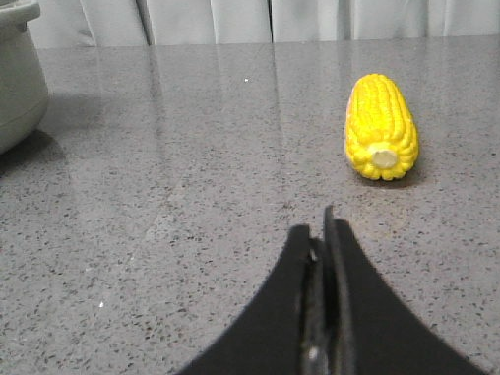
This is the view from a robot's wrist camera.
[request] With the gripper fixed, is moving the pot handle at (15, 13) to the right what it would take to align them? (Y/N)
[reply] Y
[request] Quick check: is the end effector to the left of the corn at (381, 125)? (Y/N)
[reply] Y
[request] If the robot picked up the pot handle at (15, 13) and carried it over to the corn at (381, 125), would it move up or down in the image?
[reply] Down
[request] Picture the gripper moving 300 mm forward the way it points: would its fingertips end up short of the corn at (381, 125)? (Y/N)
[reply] N
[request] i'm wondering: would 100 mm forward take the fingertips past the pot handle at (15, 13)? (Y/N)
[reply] N
